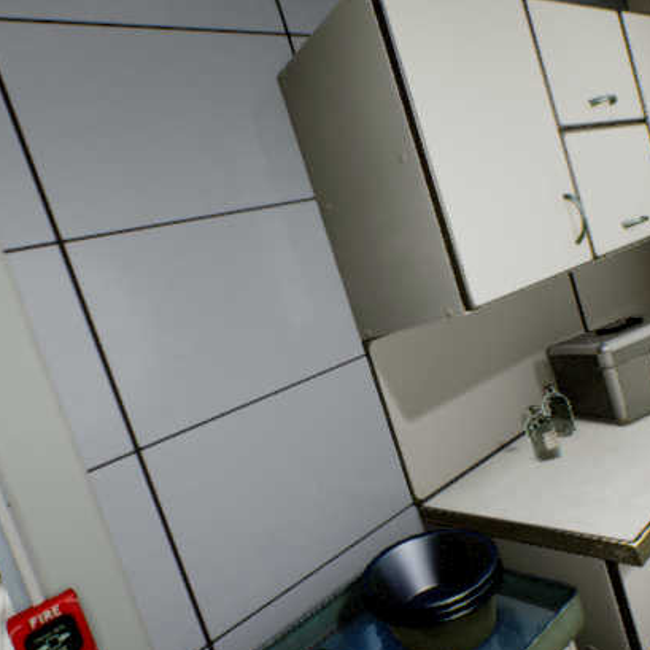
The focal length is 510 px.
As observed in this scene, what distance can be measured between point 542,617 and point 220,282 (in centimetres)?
109

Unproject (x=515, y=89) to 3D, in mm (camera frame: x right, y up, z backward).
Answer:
(518, 631, -1461)

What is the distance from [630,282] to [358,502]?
6.33 feet

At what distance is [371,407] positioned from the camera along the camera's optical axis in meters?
1.52

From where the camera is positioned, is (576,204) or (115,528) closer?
(115,528)

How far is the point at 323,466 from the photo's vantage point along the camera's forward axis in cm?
139

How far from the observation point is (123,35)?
4.24ft

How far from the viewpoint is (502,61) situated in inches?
57.0

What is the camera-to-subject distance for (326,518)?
1368mm

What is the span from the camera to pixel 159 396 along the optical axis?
1176 mm

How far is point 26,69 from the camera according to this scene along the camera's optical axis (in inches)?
45.2

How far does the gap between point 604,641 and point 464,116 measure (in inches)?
51.2

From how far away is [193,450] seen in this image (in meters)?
1.19

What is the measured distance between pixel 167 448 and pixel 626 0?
344cm

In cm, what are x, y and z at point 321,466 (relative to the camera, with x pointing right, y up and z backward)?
(-1, -40, -139)

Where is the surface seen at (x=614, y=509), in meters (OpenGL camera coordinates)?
(0.69, -0.45, -1.20)

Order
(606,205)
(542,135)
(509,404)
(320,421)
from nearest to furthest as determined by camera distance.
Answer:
(320,421) → (542,135) → (606,205) → (509,404)

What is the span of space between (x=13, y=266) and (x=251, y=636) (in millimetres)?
1015

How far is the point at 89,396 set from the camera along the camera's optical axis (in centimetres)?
109

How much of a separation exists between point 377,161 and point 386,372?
2.02 ft

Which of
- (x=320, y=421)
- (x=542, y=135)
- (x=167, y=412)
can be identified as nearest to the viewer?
(x=167, y=412)

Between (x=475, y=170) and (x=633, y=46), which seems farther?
(x=633, y=46)

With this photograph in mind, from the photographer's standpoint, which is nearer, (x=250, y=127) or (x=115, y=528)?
(x=115, y=528)
